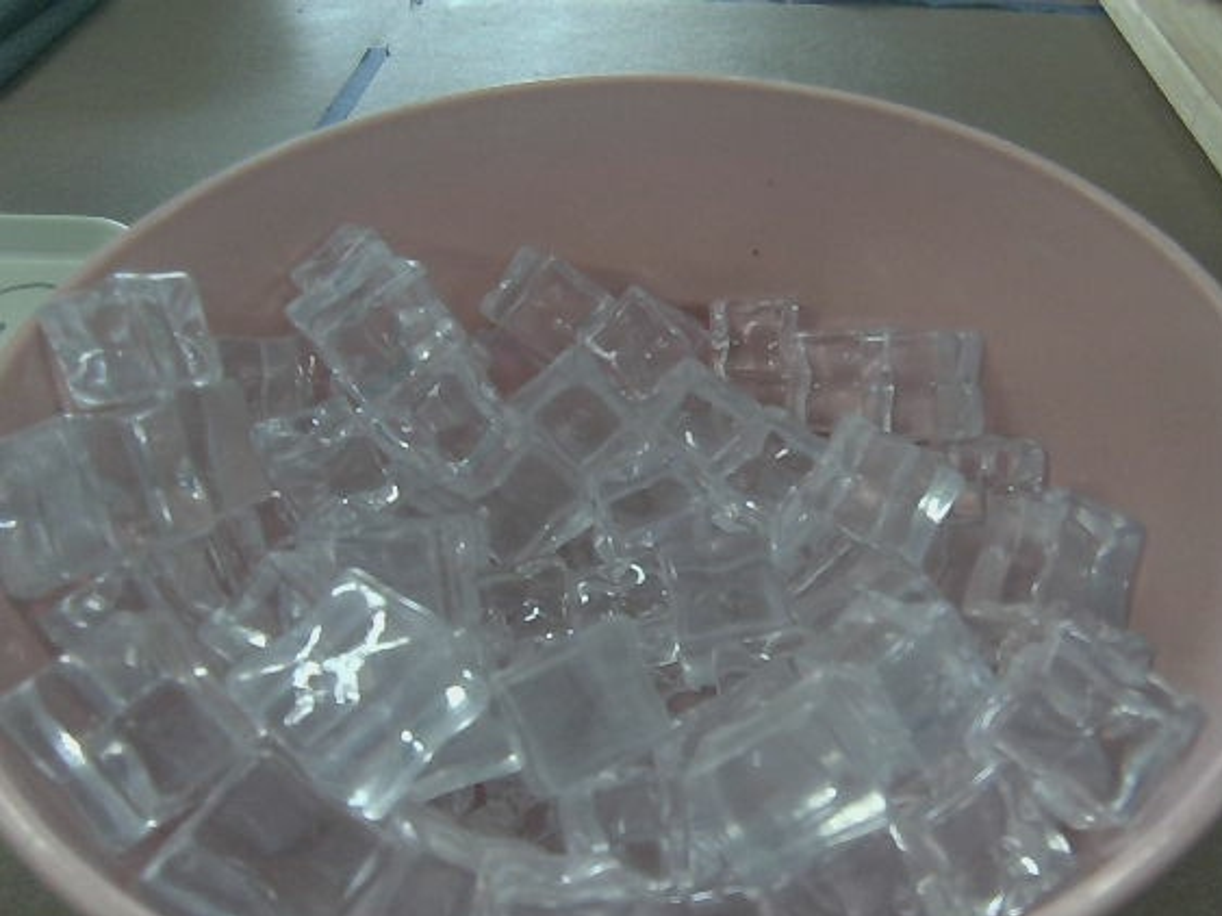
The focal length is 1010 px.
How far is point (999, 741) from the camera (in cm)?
13.2
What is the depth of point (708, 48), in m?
0.461
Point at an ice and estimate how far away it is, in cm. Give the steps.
Location: (126, 337)
Edges: (111, 277), (145, 398)
Apparent span = √((145 − 111)² + (398 − 277)²) = 126 px
Real span ≈ 2.1 cm
Depth = focal length × real span ÷ apparent span = 1010 × 2.1 ÷ 126 = 16.8 cm
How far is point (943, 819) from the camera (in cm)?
13.0
